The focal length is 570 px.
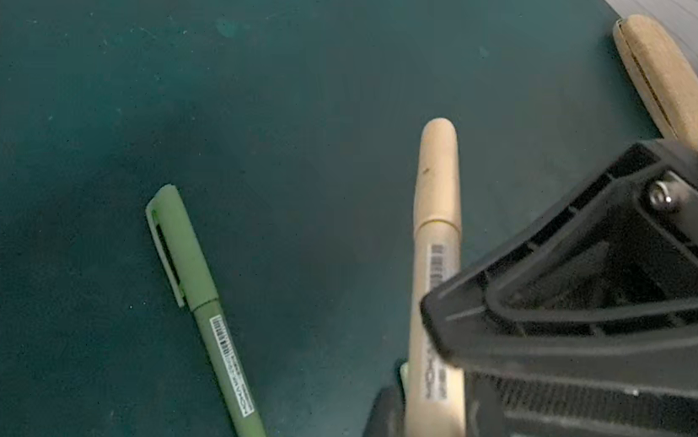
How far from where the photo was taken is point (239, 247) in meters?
0.313

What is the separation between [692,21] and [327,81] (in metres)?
0.453

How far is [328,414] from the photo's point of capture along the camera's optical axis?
302mm

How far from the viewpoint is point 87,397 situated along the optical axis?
0.877ft

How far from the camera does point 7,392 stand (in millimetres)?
258

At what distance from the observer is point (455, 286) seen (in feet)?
0.398

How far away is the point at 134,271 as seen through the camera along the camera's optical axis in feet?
0.951

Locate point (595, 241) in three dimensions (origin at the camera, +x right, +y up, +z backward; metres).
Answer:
(0.063, -0.005, -0.141)

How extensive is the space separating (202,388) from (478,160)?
0.222m

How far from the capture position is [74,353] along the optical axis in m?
0.271

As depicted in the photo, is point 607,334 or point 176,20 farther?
point 176,20

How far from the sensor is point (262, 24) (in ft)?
1.208

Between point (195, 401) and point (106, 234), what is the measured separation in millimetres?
83

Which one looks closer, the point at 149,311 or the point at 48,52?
the point at 149,311

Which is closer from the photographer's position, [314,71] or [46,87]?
[46,87]

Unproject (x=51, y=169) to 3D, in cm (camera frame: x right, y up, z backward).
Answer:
(-13.8, 2.5, -29.0)

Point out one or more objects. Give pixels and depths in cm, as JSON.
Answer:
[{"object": "tan pen", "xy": [437, 219], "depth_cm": 14.2}]

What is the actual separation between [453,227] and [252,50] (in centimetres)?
25.4
